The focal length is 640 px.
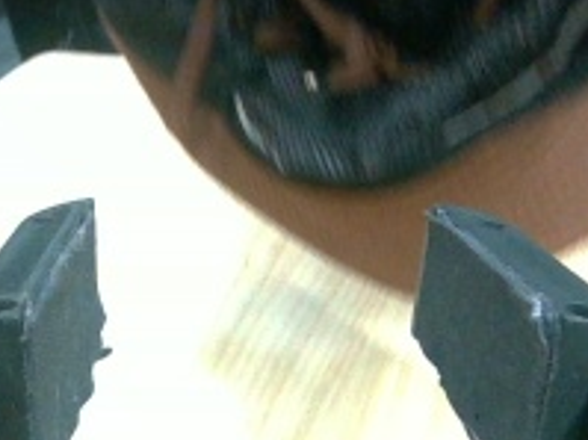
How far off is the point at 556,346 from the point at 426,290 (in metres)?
0.035

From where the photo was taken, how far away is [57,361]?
3.12 inches

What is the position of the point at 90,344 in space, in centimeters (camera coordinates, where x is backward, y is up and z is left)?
(-9.4, -1.9, 3.1)

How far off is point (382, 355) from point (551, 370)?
0.812ft

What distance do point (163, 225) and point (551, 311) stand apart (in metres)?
0.352

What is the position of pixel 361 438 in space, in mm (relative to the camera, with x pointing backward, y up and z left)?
(-286, -96, -29)

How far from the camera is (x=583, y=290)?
0.083 metres

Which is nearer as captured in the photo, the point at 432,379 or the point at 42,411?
the point at 42,411

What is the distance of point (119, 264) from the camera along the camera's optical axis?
385 millimetres

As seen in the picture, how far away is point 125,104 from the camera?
0.543 metres

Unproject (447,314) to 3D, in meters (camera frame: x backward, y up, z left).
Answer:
(-0.100, -0.014, -0.023)

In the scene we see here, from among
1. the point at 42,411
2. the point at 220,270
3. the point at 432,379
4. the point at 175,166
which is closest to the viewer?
the point at 42,411

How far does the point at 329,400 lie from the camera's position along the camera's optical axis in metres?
0.302

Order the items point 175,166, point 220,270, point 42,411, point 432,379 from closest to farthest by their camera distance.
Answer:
point 42,411 < point 432,379 < point 220,270 < point 175,166

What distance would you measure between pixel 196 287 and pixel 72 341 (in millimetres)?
281

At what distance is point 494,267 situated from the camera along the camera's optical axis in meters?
0.088

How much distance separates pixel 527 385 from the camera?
81mm

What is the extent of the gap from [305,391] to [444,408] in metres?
0.062

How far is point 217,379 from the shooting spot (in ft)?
1.033

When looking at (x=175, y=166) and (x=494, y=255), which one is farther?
(x=175, y=166)

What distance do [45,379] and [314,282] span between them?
292mm

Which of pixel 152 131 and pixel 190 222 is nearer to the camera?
pixel 190 222

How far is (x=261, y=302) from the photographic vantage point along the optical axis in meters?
0.353
